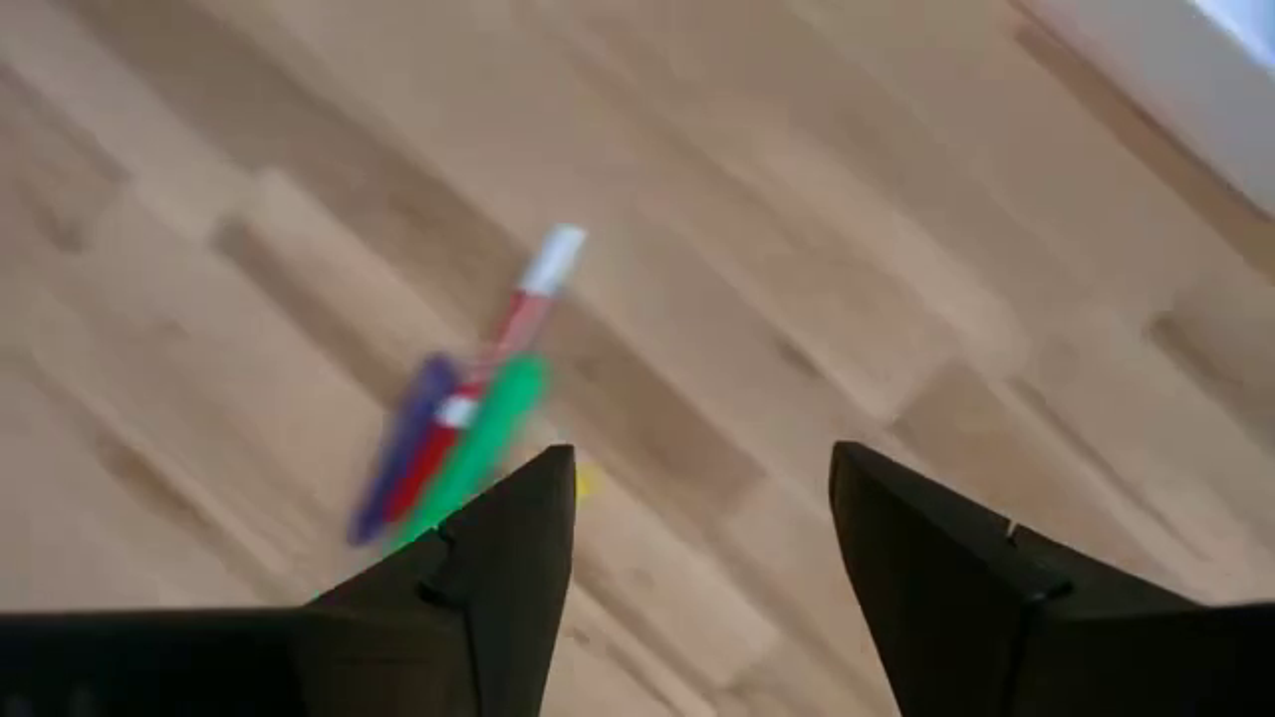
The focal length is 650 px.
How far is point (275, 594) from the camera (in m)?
0.27
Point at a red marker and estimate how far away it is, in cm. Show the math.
Position in the image: (550, 267)
Edge pixels: (395, 520), (577, 227)
Size in the image = √((577 - 395)² + (520 - 227)²) = 345 px
True size ≈ 13.9 cm
Depth = focal length · true size / size in the image = 650 · 13.9 / 345 = 26.2 cm
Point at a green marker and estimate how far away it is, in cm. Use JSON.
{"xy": [514, 391], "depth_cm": 24.9}
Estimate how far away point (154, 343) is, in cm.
26.5
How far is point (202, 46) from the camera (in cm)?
25.2
